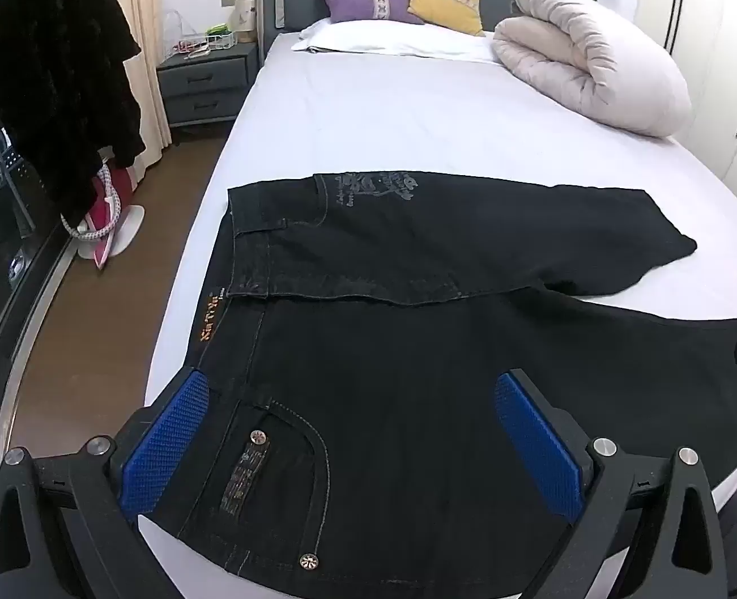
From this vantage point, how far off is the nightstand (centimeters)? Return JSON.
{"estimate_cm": 133.9}
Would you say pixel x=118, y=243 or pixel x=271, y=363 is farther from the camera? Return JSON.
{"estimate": "pixel x=118, y=243"}
